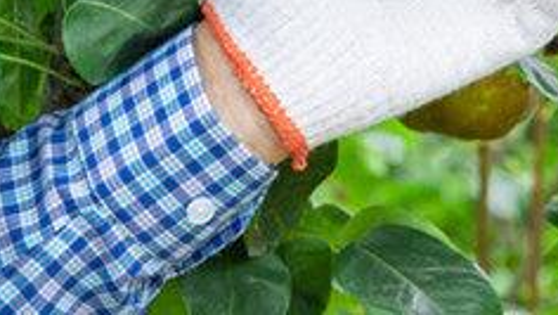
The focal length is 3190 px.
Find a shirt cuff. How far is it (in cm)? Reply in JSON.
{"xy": [166, 162], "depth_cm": 141.6}
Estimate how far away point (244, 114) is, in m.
1.430
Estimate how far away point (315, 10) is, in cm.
142.8
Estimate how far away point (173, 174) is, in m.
1.416
